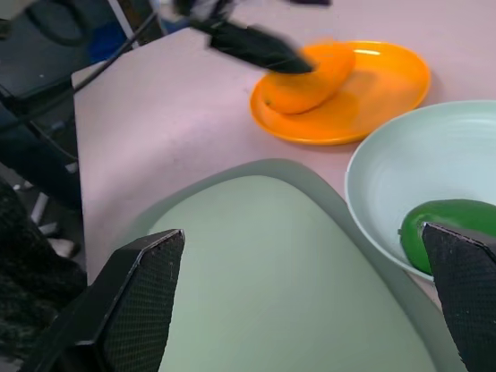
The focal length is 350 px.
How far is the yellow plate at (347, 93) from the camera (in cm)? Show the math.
Real span ≈ 17.4 cm
Edges: (267, 132), (421, 58)
Span in pixels = √((421 − 267)² + (132 − 58)²) = 171 px
Distance from the camera = focal length × real span / span in pixels = 350 × 17.4 / 171 = 35.6 cm
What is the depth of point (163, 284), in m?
0.09
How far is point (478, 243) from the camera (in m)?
0.08
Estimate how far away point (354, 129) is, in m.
0.34
